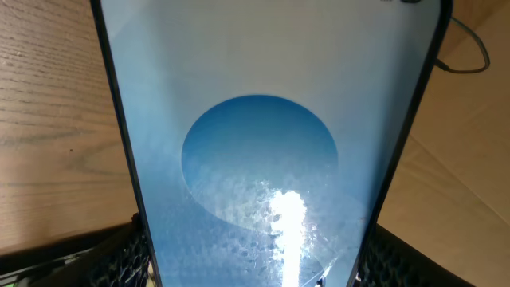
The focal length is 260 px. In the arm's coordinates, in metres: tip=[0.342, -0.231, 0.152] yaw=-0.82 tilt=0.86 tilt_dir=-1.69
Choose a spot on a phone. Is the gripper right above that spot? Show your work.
Phone: pixel (268, 88)
Spot straight below the gripper: (254, 235)
Gap right in the image: about 0.020 m
Gap up in the image: about 0.047 m
Image right, in the arm's axes = (cos(yaw), sin(yaw)) = (cos(-0.82), sin(-0.82)) = (0.682, -0.731)
Image up, in the arm's axes = (-sin(yaw), cos(yaw)) = (0.731, 0.682)
Move = gap right * image right + gap up * image up = 0.020 * (0.682, -0.731) + 0.047 * (0.731, 0.682) = (0.048, 0.017) m
Goal = tip + move = (0.342, -0.231) + (0.048, 0.017) = (0.390, -0.214) m
Distance to move = sqrt(0.048^2 + 0.017^2) = 0.051 m
Lined up (within 0.02 m)? 0.051 >= 0.02, so no
